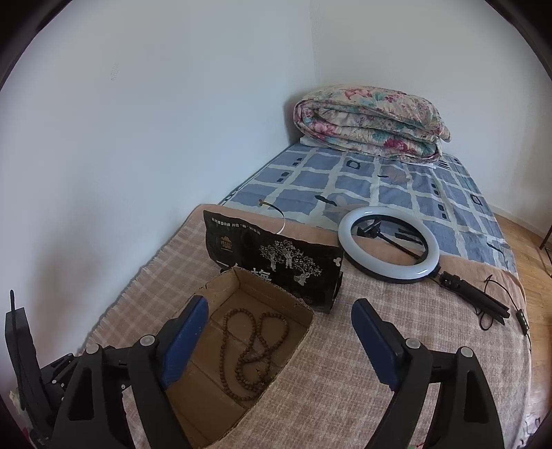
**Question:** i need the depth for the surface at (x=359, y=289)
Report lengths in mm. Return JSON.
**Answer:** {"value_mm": 368}

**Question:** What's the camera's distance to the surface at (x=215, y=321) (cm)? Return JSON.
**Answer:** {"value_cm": 33.6}

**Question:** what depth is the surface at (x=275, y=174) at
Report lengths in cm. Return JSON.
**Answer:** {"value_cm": 78.2}

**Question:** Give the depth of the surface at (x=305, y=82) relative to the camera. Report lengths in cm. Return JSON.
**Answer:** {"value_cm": 99.7}

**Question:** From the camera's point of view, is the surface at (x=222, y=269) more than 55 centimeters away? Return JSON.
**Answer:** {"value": false}

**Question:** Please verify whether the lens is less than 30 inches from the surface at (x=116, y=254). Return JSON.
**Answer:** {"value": true}

